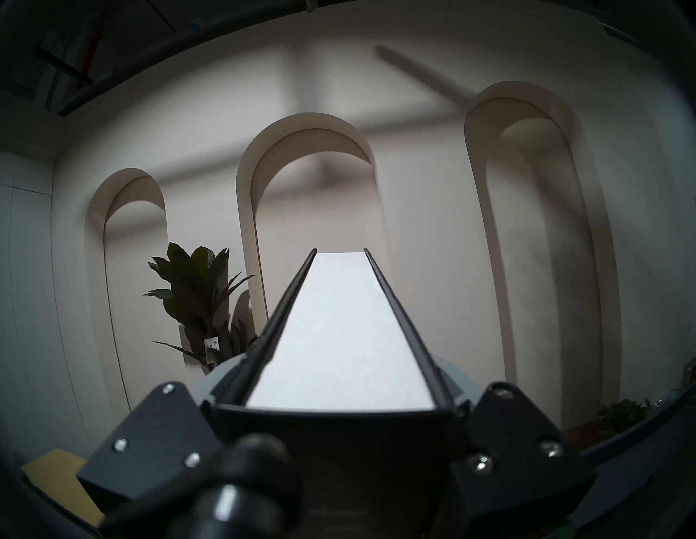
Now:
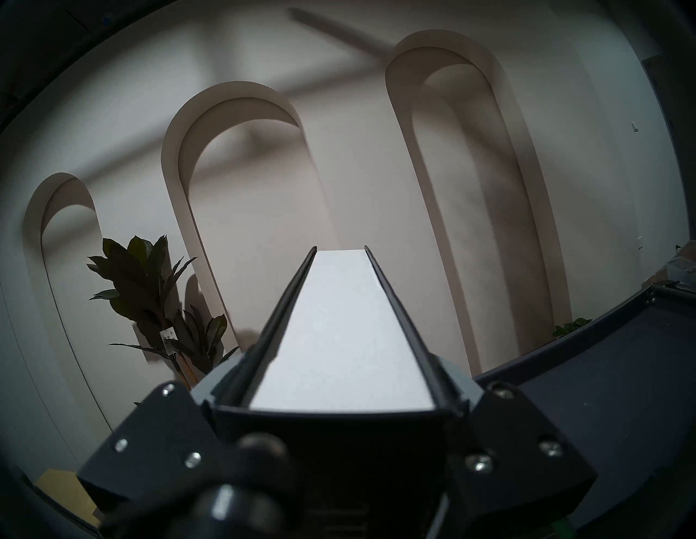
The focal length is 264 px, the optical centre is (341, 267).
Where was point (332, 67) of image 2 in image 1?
[412, 110]
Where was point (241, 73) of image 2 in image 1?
[322, 105]
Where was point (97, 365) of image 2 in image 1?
[135, 354]
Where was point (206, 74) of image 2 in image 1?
[289, 102]
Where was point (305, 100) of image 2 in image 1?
[380, 138]
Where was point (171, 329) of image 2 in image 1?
[215, 339]
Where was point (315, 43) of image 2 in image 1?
[398, 84]
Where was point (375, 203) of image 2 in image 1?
[437, 249]
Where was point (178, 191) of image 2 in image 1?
[247, 210]
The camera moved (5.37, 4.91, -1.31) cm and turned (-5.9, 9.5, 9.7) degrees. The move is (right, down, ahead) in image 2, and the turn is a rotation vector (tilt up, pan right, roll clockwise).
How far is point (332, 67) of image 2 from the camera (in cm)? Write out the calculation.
Match in image 1: (412, 110)
Lens distortion: too large to triangulate
Estimated depth ≈ 131.5 cm
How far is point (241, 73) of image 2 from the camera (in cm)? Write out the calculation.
Match in image 1: (322, 105)
Lens distortion: too large to triangulate
Estimated depth ≈ 128.8 cm
